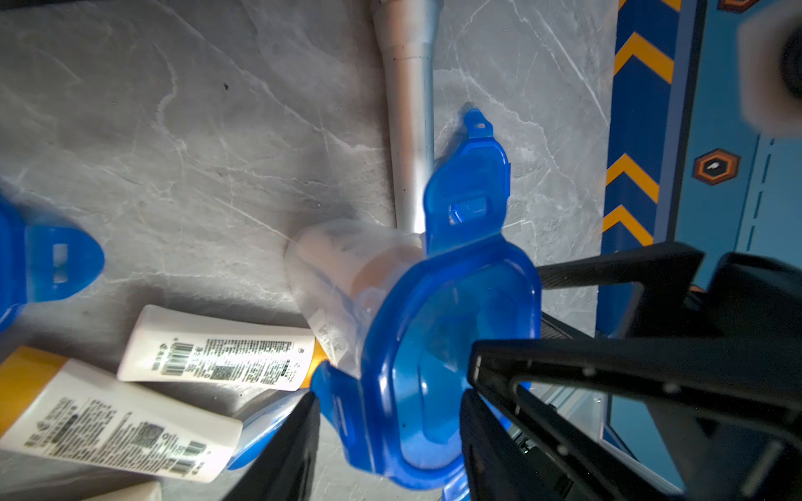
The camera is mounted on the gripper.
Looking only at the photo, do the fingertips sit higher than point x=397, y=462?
yes
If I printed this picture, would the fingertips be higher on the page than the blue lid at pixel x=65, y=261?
no
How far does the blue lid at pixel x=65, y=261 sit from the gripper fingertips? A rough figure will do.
roughly 17 centimetres
